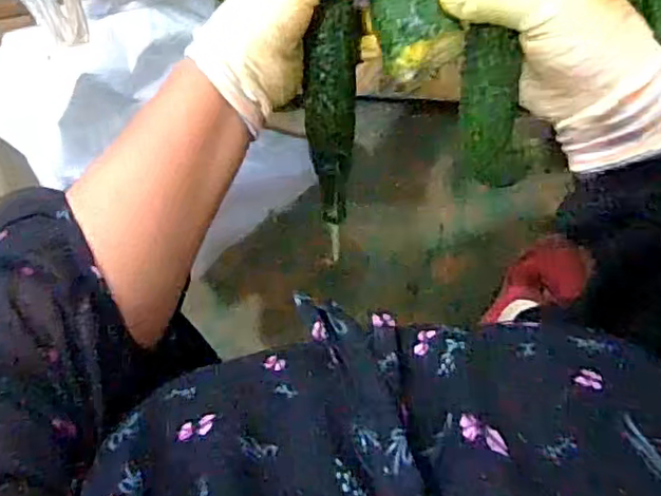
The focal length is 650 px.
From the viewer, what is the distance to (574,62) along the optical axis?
13.14 inches

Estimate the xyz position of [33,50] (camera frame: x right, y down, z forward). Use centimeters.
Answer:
(-29.5, -19.6, 58.2)

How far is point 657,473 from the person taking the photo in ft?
0.806

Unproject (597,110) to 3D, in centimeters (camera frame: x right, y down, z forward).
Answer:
(12.7, -7.0, 34.5)

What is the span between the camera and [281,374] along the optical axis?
0.289m

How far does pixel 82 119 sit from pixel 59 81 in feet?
0.140

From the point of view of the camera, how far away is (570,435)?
0.256 meters

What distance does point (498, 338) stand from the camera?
29.9cm

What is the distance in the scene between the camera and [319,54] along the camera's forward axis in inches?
15.61

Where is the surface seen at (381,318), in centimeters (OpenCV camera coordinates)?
(2.0, 3.1, 31.0)

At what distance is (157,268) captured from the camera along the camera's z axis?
0.327m

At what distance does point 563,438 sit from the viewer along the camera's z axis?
0.835ft

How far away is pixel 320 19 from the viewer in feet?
1.276

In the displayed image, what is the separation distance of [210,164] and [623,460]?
22.6cm
